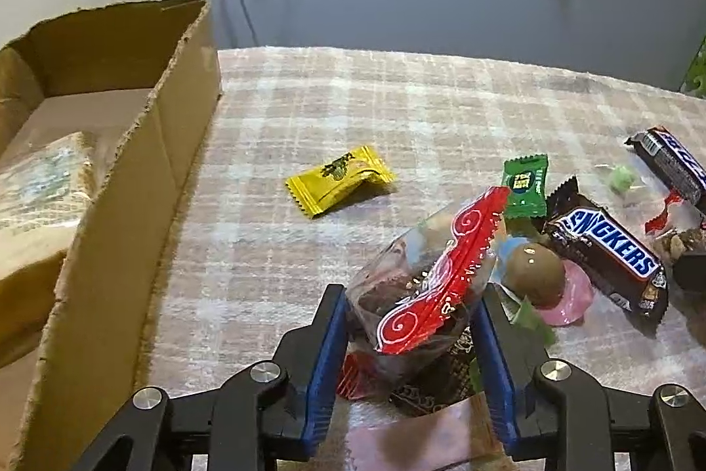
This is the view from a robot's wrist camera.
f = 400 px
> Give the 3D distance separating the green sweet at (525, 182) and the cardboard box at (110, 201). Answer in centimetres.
17.7 cm
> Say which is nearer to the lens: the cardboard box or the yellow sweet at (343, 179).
the cardboard box
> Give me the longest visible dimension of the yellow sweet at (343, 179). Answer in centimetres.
4.7 cm
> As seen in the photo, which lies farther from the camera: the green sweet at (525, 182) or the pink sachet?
the green sweet
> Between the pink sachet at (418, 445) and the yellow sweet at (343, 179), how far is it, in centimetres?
11.8 cm
